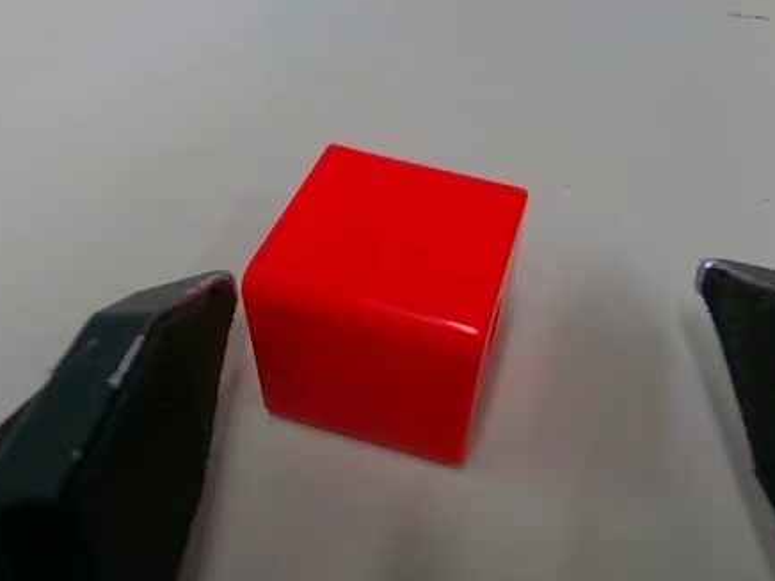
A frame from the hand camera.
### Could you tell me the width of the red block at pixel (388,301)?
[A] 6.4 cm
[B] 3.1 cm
B

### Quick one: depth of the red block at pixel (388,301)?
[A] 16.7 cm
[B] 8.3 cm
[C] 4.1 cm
B

